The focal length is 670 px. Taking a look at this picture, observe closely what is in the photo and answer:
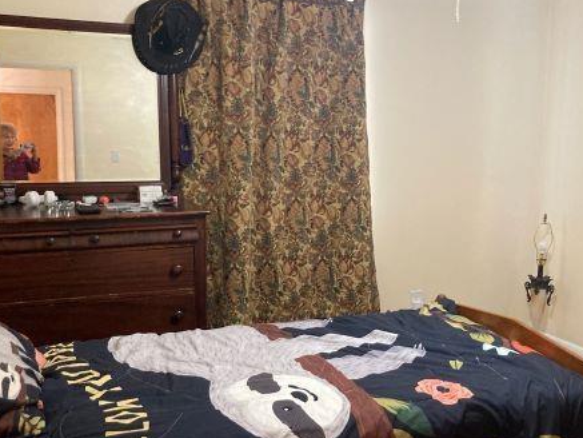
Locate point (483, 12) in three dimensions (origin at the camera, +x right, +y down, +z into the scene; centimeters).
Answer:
(119, -127, 413)

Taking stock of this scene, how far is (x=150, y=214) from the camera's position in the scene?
3.04m

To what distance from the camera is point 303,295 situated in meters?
3.82

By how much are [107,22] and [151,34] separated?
222 millimetres

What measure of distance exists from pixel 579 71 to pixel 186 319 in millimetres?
2742

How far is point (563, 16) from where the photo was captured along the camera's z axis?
13.5ft

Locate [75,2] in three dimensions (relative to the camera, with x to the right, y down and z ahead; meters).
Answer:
(-1.06, -1.07, 3.43)

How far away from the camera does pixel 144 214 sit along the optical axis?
304 centimetres

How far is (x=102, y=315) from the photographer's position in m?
3.02

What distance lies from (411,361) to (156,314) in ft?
4.74

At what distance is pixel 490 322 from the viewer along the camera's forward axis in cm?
246

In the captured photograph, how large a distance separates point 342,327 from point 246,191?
4.49ft

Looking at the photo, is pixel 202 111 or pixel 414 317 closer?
pixel 414 317

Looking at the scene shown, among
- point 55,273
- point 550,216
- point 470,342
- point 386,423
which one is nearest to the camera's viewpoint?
point 386,423

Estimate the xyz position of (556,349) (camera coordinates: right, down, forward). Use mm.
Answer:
(852, 417, 2077)

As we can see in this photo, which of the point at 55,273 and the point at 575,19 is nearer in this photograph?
the point at 55,273

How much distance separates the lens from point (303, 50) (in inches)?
147

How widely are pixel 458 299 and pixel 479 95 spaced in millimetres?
1322

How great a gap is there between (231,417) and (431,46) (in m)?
3.01

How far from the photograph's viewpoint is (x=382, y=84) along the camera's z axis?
13.0 feet

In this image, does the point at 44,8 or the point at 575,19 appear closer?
the point at 44,8

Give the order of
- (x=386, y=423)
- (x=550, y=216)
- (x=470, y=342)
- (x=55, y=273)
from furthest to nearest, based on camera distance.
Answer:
(x=550, y=216)
(x=55, y=273)
(x=470, y=342)
(x=386, y=423)

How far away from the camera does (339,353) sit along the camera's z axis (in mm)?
2145
